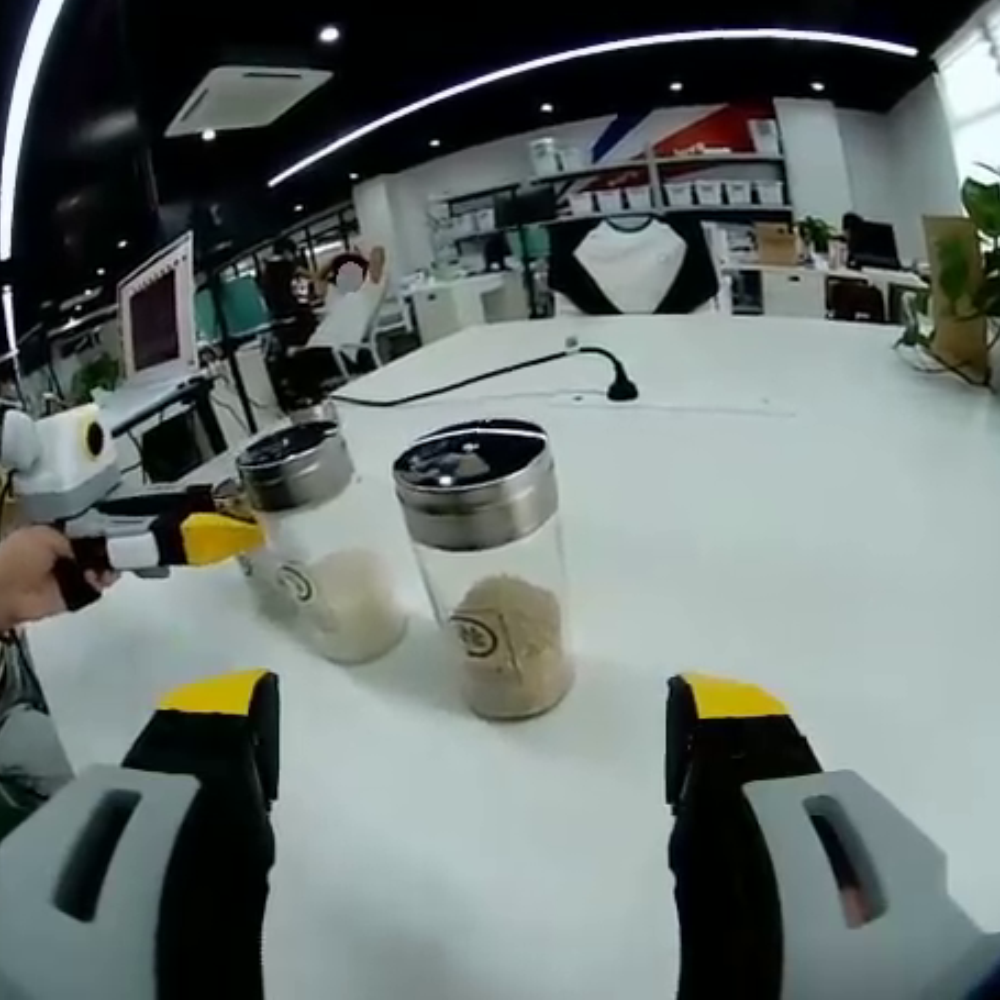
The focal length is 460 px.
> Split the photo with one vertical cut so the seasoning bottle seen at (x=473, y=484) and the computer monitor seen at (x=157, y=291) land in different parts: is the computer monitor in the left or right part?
Left.
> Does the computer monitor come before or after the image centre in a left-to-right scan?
Before.
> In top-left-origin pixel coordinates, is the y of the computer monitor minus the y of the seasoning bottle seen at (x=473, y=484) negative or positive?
Negative.
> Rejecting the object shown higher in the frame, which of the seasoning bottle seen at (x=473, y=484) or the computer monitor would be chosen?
The seasoning bottle.
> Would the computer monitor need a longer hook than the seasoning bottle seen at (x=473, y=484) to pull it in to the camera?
Yes.
